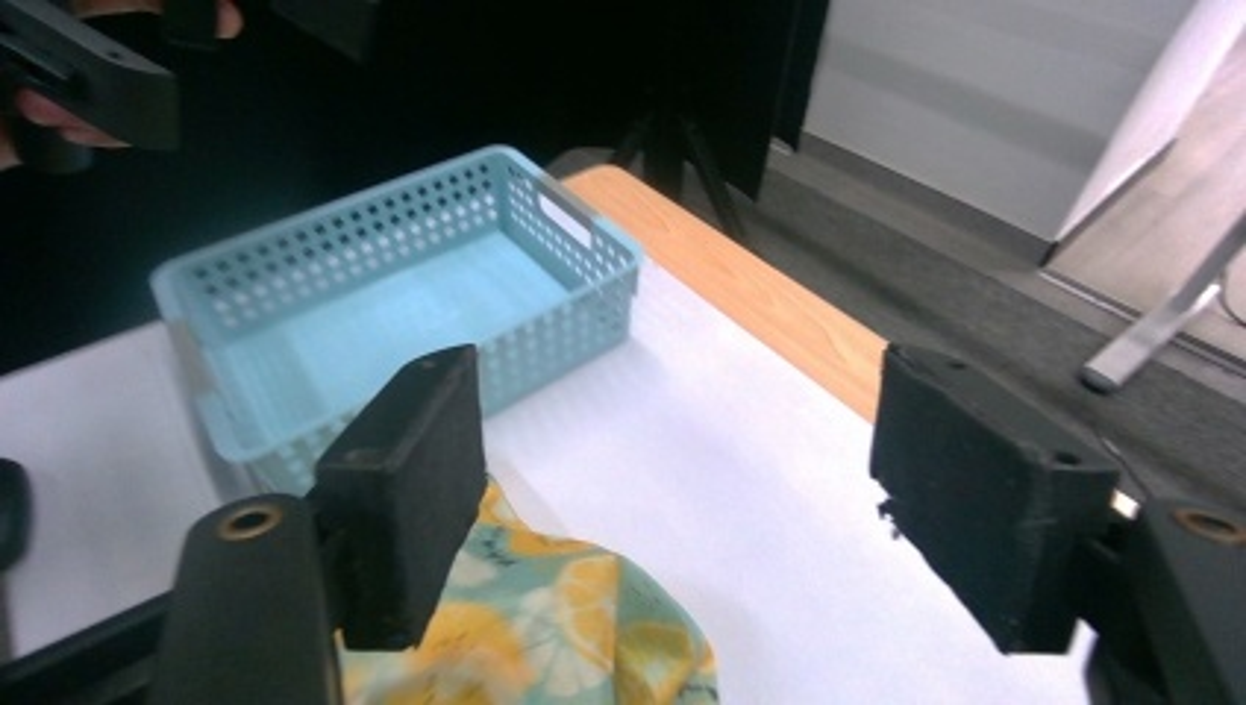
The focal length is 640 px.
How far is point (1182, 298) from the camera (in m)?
1.35
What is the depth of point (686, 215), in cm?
66.3
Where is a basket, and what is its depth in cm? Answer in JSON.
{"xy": [559, 315], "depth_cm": 43.5}
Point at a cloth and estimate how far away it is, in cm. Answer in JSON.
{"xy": [559, 618], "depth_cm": 25.2}
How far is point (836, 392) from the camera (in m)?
0.49
